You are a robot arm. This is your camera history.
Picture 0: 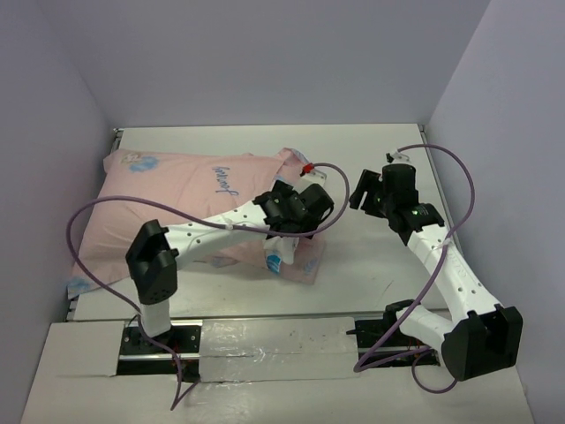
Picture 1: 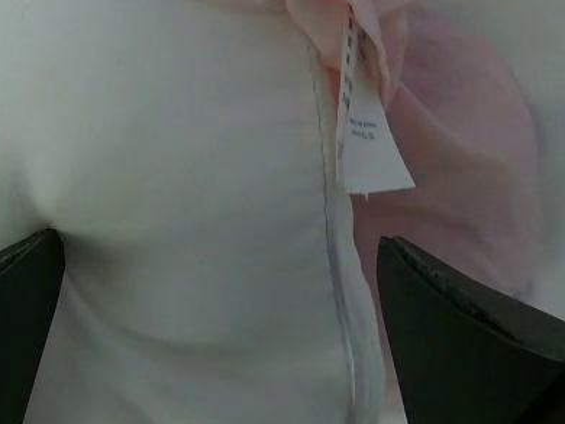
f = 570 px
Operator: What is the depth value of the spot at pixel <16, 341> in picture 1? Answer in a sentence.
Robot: The range from the camera to the spot at pixel <16, 341> in picture 1 is 12.0 cm.
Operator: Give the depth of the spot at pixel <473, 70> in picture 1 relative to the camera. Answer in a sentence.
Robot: From the lens, the spot at pixel <473, 70> in picture 1 is about 25.3 cm away.
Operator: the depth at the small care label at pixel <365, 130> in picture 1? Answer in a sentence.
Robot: The small care label at pixel <365, 130> in picture 1 appears at a camera distance of 14.9 cm.
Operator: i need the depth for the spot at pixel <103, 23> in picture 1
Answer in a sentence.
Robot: The range from the camera to the spot at pixel <103, 23> in picture 1 is 13.6 cm.
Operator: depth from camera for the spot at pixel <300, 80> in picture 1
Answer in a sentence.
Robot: The range from the camera to the spot at pixel <300, 80> in picture 1 is 14.7 cm.
